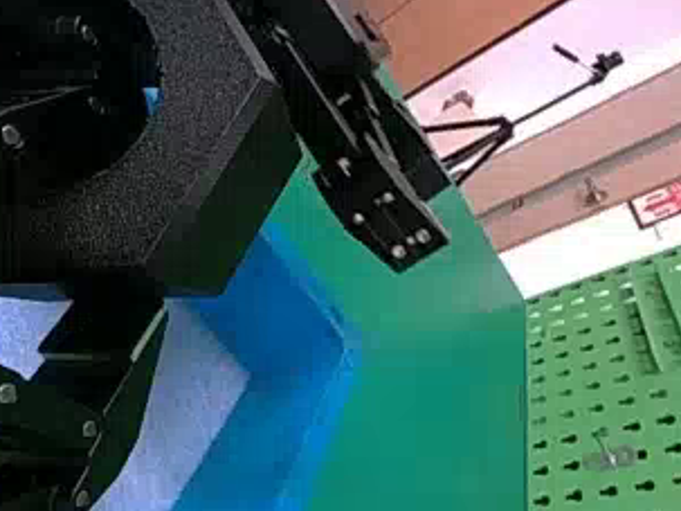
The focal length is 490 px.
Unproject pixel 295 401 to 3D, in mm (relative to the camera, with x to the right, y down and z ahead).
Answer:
(-29, 96, 320)

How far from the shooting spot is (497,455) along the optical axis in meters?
0.697

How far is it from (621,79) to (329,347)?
83.87 inches

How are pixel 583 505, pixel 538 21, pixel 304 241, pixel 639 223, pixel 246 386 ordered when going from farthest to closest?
pixel 538 21 > pixel 639 223 > pixel 583 505 > pixel 304 241 > pixel 246 386

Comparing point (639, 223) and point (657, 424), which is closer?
point (657, 424)

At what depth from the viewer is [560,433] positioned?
0.774 metres

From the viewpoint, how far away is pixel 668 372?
0.731m

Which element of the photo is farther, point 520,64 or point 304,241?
point 520,64

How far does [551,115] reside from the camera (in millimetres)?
2053

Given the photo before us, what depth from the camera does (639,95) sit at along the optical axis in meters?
1.734

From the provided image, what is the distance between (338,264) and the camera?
57.0 cm

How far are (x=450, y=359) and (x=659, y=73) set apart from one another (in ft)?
5.622

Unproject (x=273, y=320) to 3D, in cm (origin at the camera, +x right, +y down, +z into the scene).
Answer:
(-4.7, 4.6, 34.7)

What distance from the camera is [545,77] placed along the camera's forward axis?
2.360 m

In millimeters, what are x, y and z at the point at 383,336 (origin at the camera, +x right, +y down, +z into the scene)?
(52, 97, 582)

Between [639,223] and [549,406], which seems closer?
[549,406]

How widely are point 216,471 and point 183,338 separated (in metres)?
0.093

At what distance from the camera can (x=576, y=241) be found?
54.08 inches

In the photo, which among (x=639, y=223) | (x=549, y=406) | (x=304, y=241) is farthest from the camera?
(x=639, y=223)

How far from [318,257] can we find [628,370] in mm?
604

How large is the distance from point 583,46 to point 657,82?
1.963ft

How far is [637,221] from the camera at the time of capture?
1272 millimetres

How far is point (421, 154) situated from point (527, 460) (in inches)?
26.85
